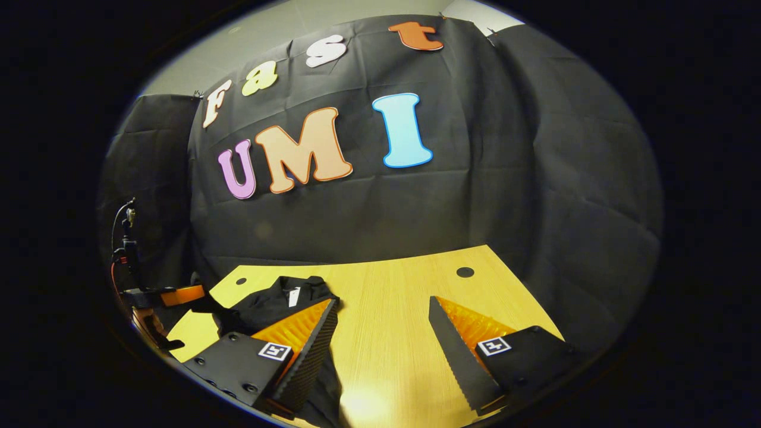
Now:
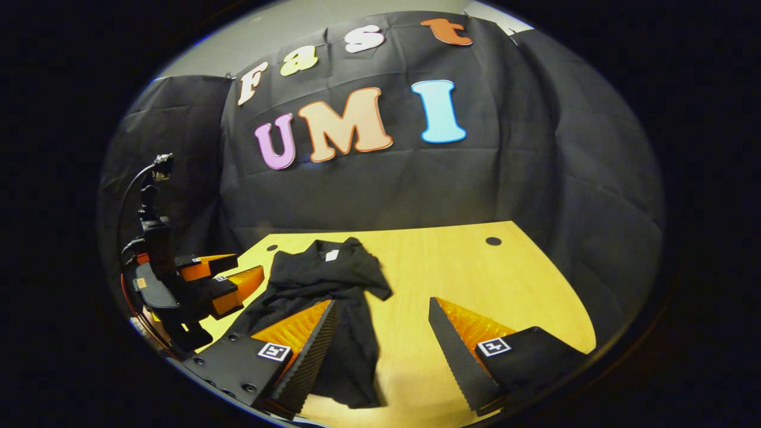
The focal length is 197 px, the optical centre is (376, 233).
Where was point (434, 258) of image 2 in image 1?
[398, 299]
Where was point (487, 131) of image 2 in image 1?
[456, 149]
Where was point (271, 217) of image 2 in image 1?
[241, 247]
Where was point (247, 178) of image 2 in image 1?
[215, 206]
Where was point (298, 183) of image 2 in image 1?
[263, 214]
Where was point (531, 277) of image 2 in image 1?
[503, 318]
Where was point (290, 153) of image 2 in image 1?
[251, 182]
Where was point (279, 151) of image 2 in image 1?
[241, 180]
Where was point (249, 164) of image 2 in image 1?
[216, 192]
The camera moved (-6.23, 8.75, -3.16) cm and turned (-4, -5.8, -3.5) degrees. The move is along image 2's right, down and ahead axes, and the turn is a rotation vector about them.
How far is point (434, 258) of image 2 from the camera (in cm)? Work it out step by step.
Same point in image 1: (398, 299)
Lens distortion: too large to triangulate
Estimated depth ≈ 51.7 cm
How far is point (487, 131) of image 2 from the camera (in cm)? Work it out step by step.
Same point in image 1: (456, 149)
Lens distortion: too large to triangulate
Estimated depth ≈ 55.7 cm
